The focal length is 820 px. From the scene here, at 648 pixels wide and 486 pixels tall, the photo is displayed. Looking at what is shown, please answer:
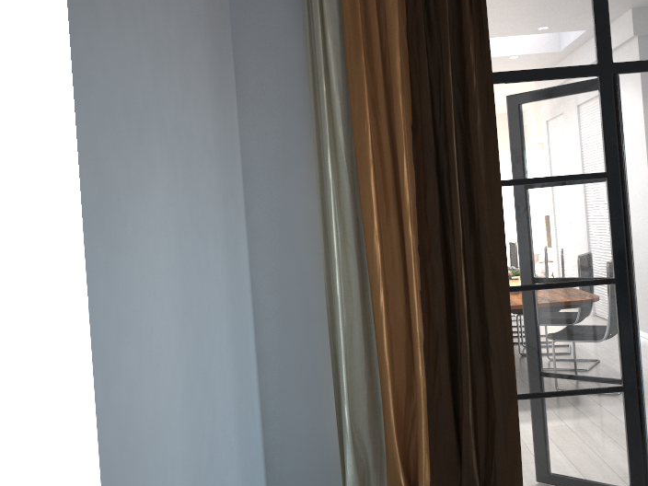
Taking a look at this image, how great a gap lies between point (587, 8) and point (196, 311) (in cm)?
254

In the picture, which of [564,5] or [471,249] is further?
[564,5]

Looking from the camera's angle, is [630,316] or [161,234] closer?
[161,234]

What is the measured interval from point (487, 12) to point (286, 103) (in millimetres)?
1085

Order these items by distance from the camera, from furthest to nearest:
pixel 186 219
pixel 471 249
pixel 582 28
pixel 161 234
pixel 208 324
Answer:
pixel 582 28, pixel 471 249, pixel 208 324, pixel 186 219, pixel 161 234

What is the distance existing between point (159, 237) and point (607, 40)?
8.82 feet

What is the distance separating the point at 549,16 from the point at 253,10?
1.42 meters

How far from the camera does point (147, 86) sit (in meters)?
2.08

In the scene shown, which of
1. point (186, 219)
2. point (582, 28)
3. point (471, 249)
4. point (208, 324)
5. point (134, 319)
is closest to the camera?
point (134, 319)

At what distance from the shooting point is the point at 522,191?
3911mm

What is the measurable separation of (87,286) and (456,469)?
251cm

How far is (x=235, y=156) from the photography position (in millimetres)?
3546

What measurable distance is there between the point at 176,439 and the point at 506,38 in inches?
104

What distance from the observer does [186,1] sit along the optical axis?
8.82 ft

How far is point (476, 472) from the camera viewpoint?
356 centimetres

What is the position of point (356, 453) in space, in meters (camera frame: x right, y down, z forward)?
(0.15, 0.94, 3.69)

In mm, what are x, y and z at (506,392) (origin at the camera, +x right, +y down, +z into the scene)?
(787, 644, 3512)

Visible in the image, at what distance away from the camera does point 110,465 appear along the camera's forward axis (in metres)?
1.58

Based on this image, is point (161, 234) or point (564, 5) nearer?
point (161, 234)

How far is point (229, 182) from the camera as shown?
3.33m

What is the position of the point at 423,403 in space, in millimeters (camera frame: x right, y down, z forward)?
(437, 702, 3578)

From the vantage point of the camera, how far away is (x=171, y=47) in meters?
2.41

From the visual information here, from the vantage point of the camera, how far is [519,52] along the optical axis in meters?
3.89
